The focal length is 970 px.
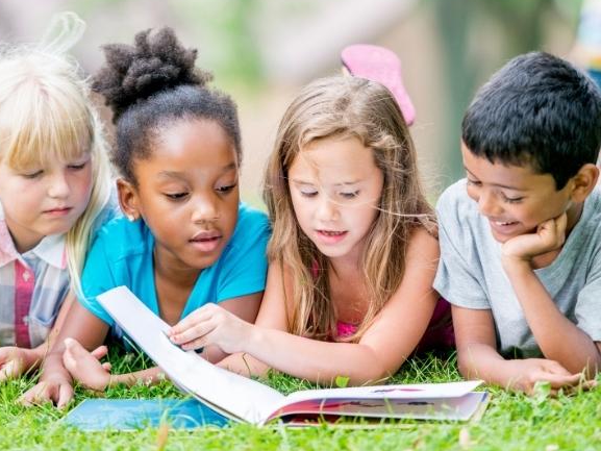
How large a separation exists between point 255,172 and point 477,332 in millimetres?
1101

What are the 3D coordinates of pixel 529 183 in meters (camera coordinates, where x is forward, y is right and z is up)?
(3.18, 0.76, 0.14)

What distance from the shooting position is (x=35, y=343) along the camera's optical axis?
4203mm

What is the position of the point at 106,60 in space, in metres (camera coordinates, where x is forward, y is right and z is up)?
(3.95, -0.79, 0.67)

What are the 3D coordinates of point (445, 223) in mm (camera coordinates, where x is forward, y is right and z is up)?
(3681, 553, 8)

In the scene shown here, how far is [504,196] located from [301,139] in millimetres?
809

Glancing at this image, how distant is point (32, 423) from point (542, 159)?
6.17 feet

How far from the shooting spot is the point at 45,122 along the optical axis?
12.3ft

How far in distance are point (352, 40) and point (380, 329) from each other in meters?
24.0

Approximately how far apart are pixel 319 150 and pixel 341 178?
0.43ft

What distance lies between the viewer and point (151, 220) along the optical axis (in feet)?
12.4

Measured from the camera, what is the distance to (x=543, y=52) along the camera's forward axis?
3.46 meters

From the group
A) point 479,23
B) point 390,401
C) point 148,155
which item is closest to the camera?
point 390,401

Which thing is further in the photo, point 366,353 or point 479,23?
point 479,23

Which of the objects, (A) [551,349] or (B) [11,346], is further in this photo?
(B) [11,346]

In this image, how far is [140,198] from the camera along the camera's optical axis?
3.81 m

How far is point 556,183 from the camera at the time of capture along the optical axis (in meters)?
3.21

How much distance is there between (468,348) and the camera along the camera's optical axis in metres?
3.57

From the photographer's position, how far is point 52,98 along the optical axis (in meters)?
3.80

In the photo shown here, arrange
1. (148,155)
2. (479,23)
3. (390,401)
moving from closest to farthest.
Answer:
(390,401) → (148,155) → (479,23)

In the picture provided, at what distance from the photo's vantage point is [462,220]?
363 centimetres

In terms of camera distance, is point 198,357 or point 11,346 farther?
point 11,346

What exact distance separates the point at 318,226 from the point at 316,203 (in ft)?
0.28
